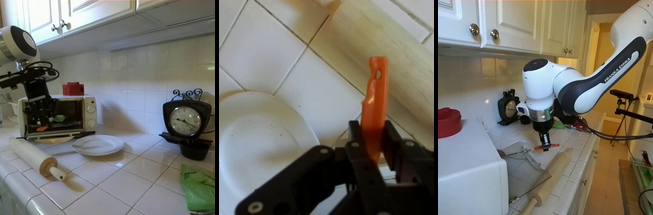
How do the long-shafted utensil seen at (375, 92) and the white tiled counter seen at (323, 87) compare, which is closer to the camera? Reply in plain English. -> Between the long-shafted utensil seen at (375, 92) and the white tiled counter seen at (323, 87), the one closer to the camera is the long-shafted utensil.
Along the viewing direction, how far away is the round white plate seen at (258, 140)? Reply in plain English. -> The camera is separated from the round white plate seen at (258, 140) by 32.6 centimeters.
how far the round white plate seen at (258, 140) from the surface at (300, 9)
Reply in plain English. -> In the real scene, the round white plate seen at (258, 140) and the surface at (300, 9) are separated by 19.3 centimeters, point to point.
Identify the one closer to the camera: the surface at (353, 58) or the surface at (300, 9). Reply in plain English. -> The surface at (353, 58) and the surface at (300, 9) differ in depth, and the closer of them is the surface at (353, 58).
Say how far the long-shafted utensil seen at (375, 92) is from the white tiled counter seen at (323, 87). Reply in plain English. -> The estimated distance from the white tiled counter seen at (323, 87) to the long-shafted utensil seen at (375, 92) is 14.5 centimeters.
